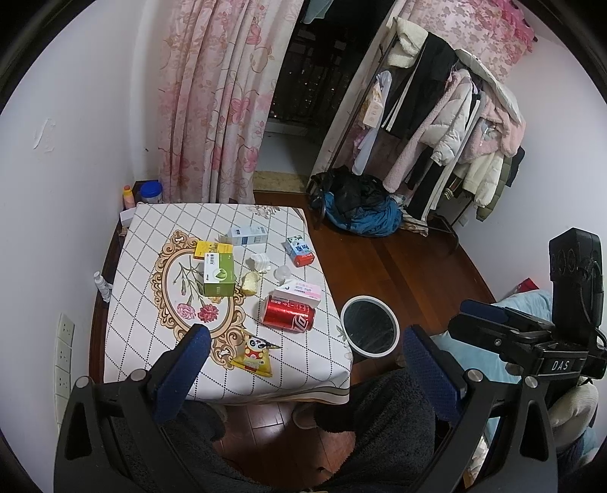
Between the pink box seen at (302, 293) and the white trash bin seen at (369, 326), the one lying at greater depth is the white trash bin.
Along its longest axis, the red cola can seen at (289, 313) measures 4.2 inches.
The z-distance from the camera to the green box seen at (217, 270) is 19.1 inches.
Depth comparison of the red cola can seen at (289, 313) and the yellow snack packet seen at (255, 353): the farther is the red cola can.
